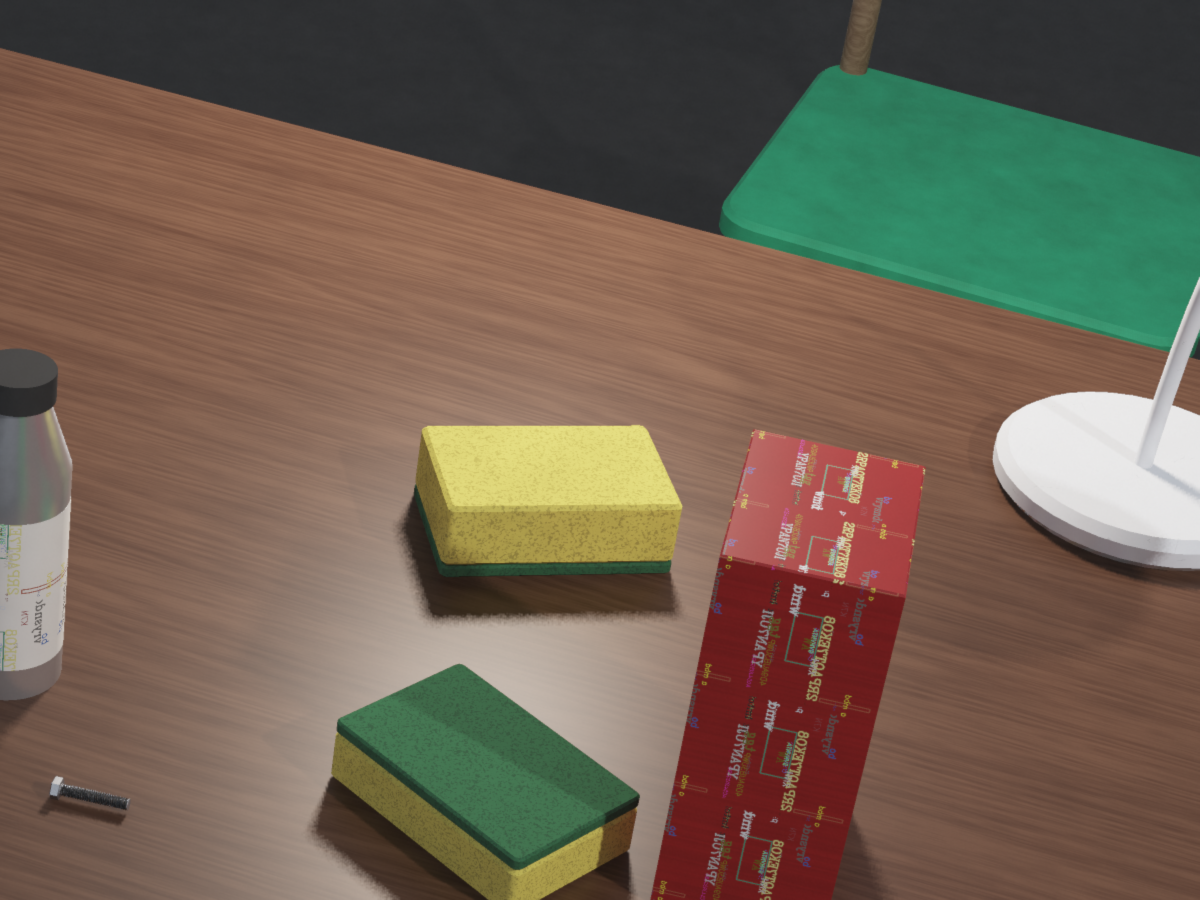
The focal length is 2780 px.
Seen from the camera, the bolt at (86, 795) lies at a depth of 1.08 meters.
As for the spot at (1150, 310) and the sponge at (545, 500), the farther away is the spot at (1150, 310).
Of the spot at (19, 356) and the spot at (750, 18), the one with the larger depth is the spot at (750, 18).
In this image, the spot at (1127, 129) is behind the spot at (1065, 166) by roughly 1.27 meters.
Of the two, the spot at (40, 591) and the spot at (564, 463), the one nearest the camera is the spot at (40, 591).
